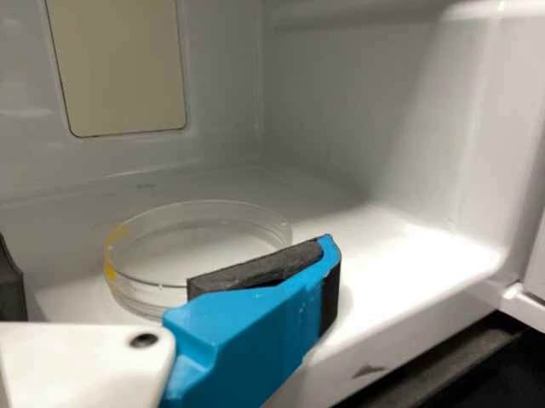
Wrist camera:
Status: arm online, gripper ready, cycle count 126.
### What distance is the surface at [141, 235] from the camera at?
225 millimeters.

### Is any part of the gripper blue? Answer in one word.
Yes

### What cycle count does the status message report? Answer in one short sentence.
The reported cycle count is 126.

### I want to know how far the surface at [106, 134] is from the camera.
352 millimeters.

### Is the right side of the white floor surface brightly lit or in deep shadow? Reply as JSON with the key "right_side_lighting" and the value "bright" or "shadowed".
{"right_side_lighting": "bright"}

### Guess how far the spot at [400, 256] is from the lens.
212 millimeters.

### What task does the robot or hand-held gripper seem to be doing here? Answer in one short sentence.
It seems to be placing or picking up a clear round dish inside a white compartment.

